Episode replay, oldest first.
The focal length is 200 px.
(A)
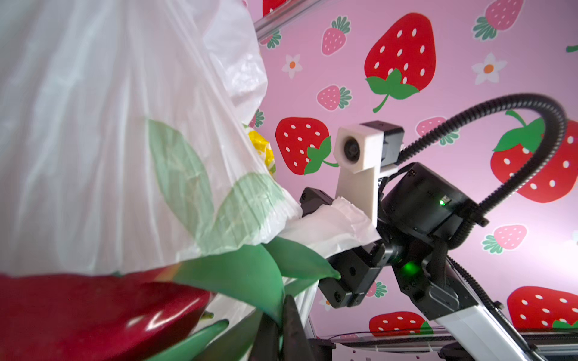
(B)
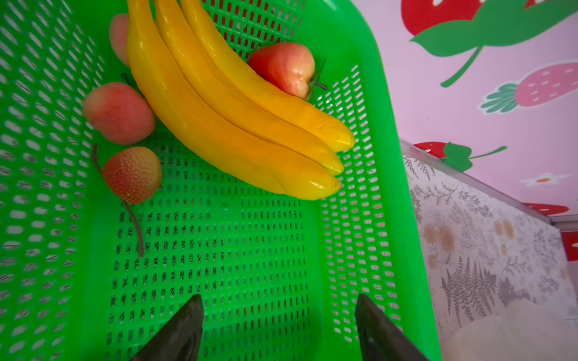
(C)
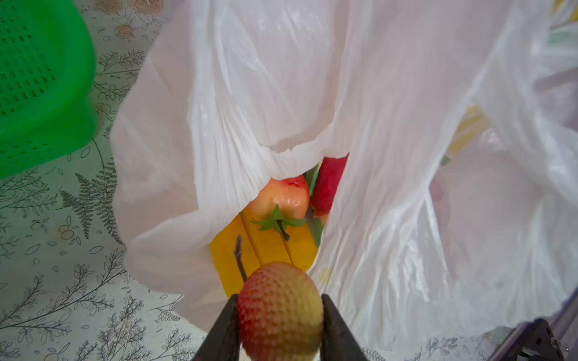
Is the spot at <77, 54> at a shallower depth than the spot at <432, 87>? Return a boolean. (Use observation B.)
True

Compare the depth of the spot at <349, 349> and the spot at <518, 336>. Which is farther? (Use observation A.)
The spot at <349, 349> is deeper.

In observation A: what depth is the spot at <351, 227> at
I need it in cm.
16.2 cm, roughly.

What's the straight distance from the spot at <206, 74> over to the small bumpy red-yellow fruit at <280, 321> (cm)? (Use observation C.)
About 9.2 cm apart.

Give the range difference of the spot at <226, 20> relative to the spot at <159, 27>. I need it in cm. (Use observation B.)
Close to 5.0 cm.

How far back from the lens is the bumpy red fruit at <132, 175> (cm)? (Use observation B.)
14.6 cm from the camera.

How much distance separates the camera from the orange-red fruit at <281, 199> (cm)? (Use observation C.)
Somewhere near 16.7 cm.

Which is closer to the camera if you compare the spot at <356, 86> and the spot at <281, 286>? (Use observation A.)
The spot at <281, 286>, it seems.

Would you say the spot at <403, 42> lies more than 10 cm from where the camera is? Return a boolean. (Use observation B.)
True

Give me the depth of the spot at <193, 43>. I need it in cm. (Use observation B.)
That's 16.6 cm.

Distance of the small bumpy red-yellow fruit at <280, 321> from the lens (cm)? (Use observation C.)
That's 7.1 cm.

